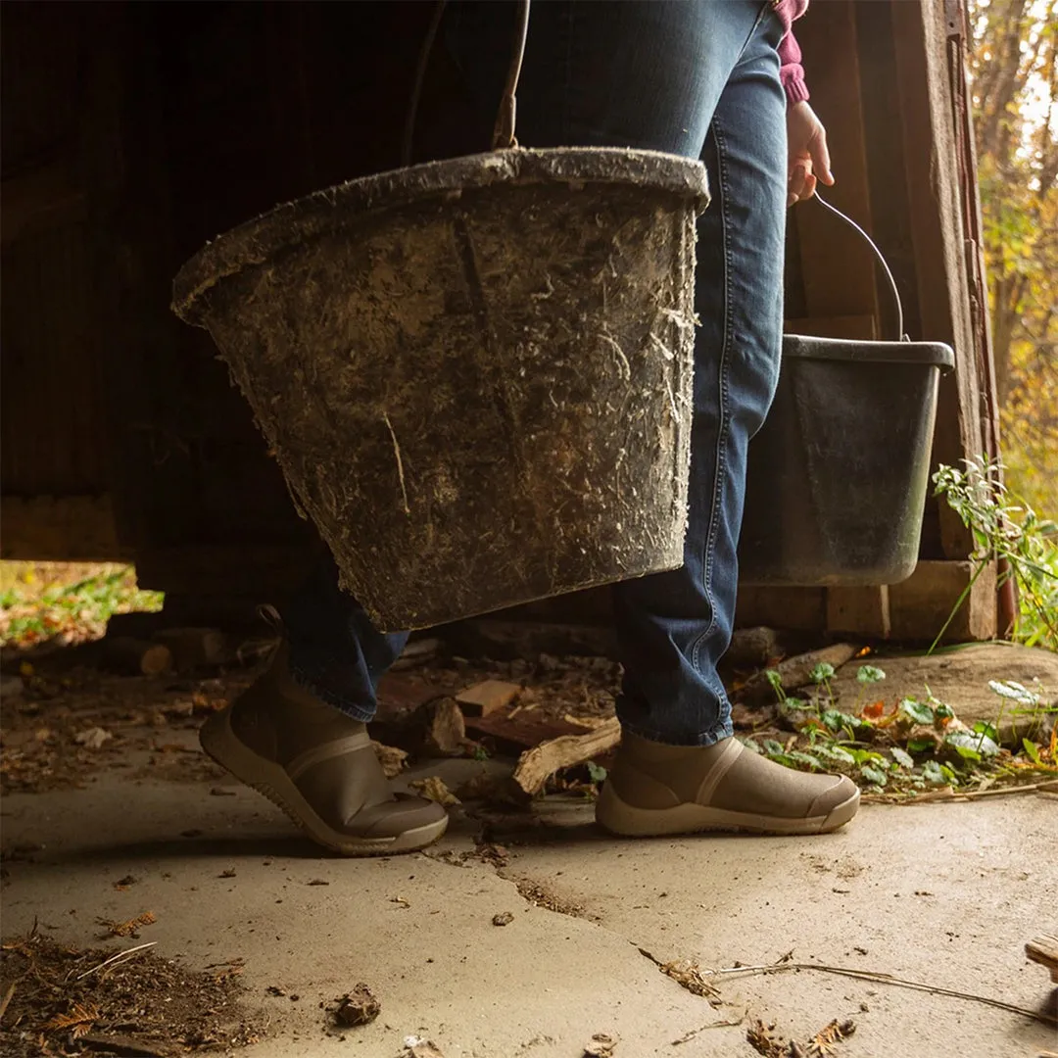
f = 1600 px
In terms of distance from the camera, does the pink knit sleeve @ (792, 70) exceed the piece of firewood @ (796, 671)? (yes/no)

No.

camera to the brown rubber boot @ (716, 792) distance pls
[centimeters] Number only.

164.7

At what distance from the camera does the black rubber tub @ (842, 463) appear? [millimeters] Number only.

1831

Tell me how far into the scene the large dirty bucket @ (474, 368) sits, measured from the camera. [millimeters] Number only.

1324

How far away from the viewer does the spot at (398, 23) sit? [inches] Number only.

107.1

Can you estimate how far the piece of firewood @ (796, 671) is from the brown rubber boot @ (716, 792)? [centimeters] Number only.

54.7

